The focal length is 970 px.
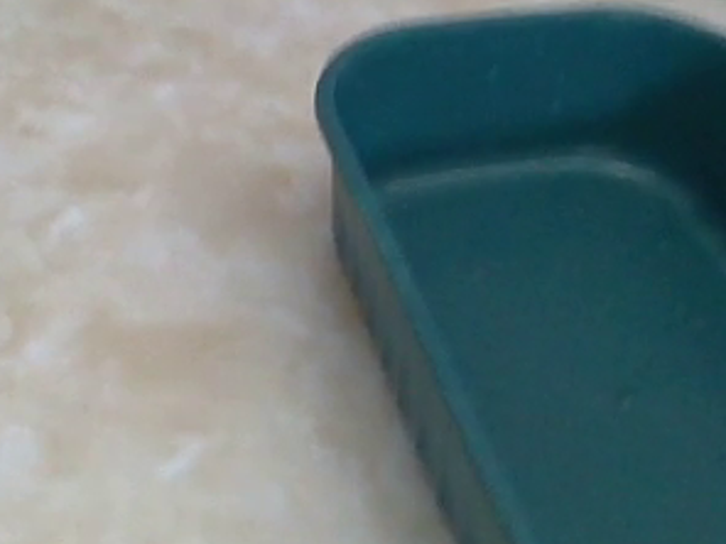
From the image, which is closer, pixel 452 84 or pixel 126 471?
pixel 126 471

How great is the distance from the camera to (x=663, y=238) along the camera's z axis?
0.357 m

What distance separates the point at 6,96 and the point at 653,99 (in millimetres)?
255

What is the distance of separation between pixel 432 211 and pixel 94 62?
165 mm

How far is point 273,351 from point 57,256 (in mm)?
83

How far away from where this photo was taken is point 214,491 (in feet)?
0.888

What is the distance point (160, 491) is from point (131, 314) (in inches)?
2.57

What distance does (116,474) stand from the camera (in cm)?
27.1

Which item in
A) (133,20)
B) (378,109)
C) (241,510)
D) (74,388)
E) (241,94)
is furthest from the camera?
(133,20)

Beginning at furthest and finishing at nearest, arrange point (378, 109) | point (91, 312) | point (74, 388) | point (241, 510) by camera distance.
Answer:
point (378, 109) > point (91, 312) > point (74, 388) > point (241, 510)

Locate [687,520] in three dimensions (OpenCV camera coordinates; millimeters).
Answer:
(89, 67, 278)

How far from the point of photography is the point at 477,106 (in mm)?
354

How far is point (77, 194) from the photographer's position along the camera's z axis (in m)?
0.346

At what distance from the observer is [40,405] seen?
0.929 ft

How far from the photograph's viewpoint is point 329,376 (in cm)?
30.2

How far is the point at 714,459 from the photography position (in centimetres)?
29.3

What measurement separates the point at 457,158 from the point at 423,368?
5.69 inches

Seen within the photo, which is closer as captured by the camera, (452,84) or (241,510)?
(241,510)

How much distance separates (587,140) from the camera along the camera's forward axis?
376 mm

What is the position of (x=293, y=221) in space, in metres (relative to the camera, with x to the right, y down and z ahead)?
(-0.025, -0.019, 0.349)

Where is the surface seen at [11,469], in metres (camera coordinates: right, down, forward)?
(-0.098, 0.054, 0.268)

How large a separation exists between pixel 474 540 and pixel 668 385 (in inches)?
3.99
